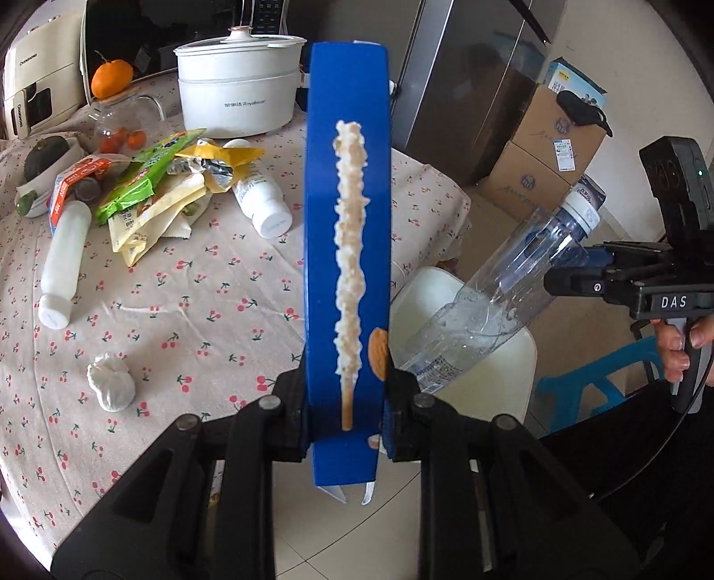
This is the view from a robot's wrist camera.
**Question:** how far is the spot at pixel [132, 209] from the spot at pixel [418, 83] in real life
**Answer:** Approximately 57 centimeters

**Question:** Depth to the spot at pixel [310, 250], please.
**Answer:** Approximately 7 centimeters

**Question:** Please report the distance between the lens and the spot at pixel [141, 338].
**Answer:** Approximately 19 centimeters

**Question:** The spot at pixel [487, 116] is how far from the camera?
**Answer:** Approximately 71 centimeters

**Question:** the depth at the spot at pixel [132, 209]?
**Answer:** Approximately 24 centimeters

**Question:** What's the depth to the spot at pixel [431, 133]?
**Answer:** Approximately 59 centimeters

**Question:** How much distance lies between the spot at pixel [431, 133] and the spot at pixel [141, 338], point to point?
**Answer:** Approximately 70 centimeters

